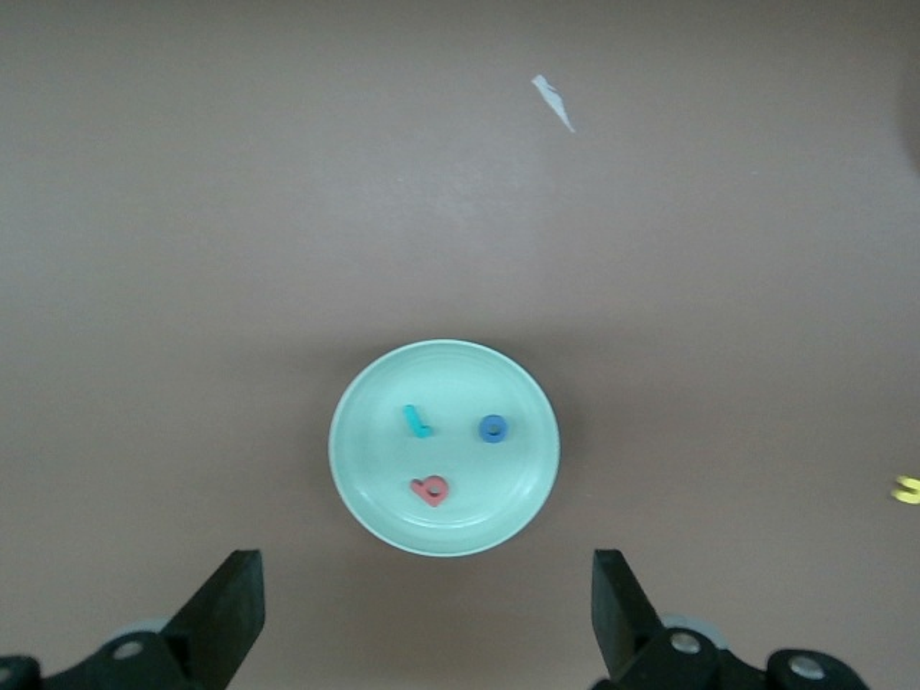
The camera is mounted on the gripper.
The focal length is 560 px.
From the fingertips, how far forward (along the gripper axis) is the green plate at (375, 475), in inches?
about 13.1 inches
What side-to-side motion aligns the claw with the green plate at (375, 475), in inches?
left: 2.8 inches
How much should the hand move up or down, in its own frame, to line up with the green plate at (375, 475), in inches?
down: 3.1 inches
